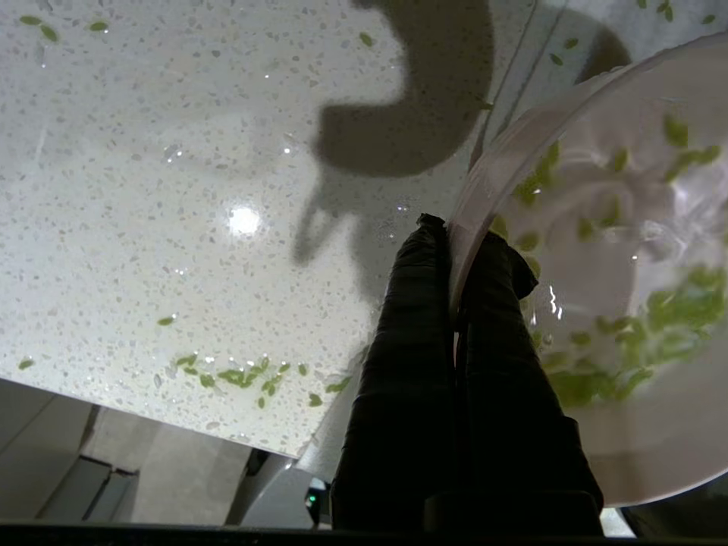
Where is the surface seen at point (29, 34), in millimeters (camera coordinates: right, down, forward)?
(-160, -115, 252)

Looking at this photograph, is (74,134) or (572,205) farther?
(74,134)

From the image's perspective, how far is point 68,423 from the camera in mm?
964

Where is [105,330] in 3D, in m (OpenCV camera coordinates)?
(-0.148, 0.033, 0.298)

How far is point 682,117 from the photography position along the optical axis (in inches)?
5.15

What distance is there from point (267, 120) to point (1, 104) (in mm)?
127

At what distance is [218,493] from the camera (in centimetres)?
129.3

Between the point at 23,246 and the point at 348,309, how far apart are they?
0.180 metres

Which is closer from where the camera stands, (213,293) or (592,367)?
(592,367)

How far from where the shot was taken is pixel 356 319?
0.317m

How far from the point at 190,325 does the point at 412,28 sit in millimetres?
213

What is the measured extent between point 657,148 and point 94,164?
0.264m

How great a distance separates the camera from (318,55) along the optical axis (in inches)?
10.77

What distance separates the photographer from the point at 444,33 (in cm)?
27.8

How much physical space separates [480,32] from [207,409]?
281 mm

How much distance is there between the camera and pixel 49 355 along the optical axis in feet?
0.975

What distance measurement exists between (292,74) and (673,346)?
22.6cm

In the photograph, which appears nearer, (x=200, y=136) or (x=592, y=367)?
(x=592, y=367)

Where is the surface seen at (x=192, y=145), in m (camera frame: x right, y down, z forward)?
(-0.092, -0.069, 0.276)

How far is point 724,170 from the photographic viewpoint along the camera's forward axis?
0.138 m

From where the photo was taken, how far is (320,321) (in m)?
0.315
